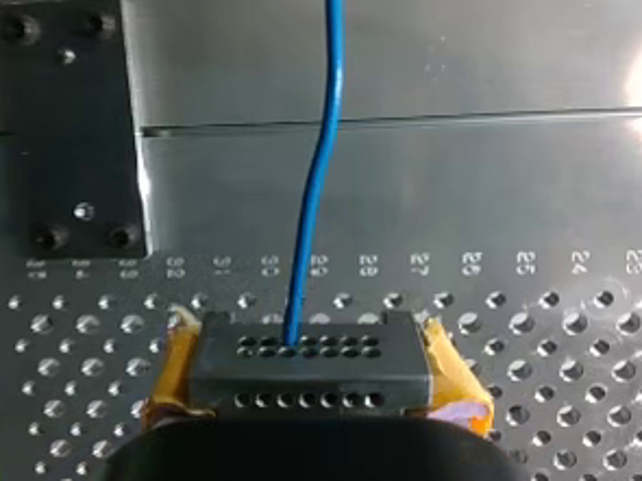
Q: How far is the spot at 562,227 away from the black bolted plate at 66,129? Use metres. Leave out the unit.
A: 0.195
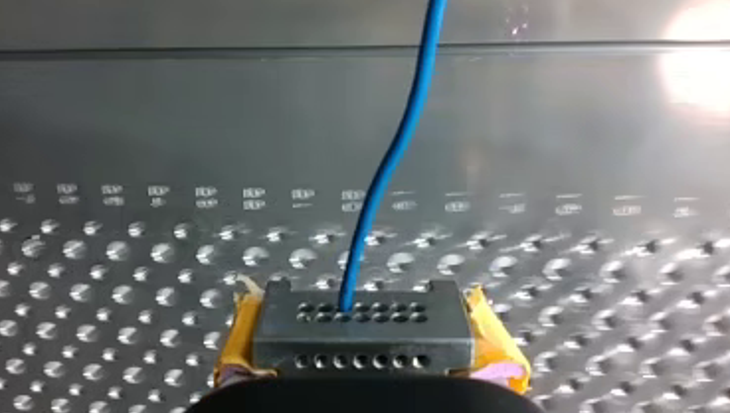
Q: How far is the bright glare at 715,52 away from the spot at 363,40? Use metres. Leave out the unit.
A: 0.116
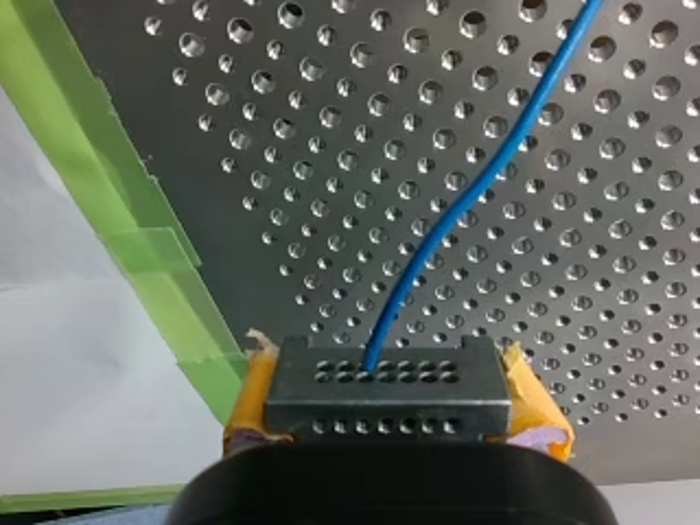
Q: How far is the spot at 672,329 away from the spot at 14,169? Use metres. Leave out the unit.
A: 0.312
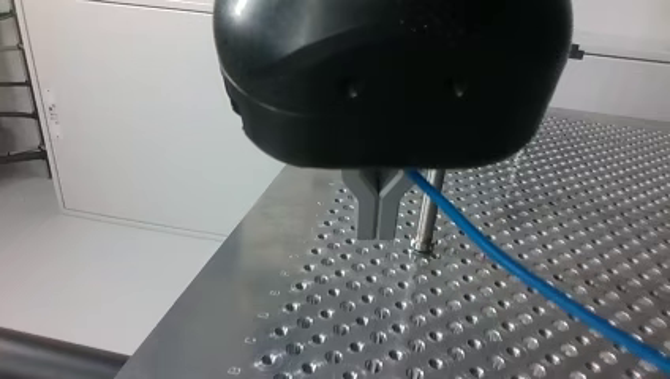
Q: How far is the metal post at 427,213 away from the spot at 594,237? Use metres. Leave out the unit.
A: 0.149
